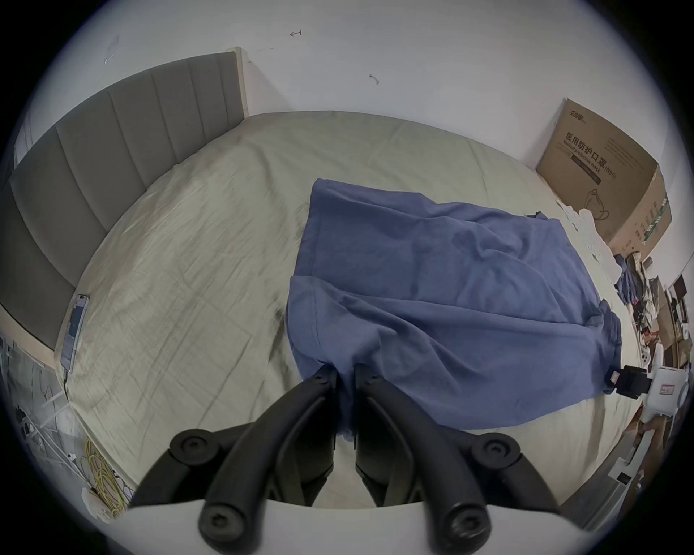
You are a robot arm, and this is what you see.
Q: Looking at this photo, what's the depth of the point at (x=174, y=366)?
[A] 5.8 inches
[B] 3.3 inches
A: [A] 5.8 inches
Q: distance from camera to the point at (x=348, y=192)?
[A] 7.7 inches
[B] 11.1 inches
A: [B] 11.1 inches
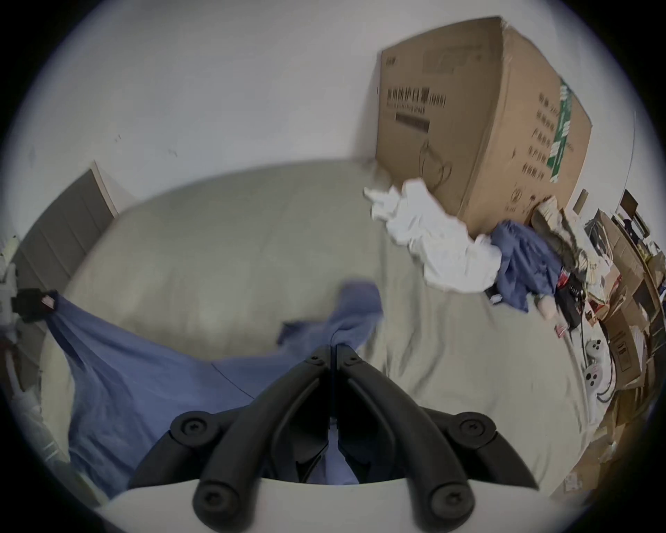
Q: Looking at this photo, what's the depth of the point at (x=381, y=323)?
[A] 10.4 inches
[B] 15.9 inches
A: [A] 10.4 inches
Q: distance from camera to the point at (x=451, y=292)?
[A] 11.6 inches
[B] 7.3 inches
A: [A] 11.6 inches
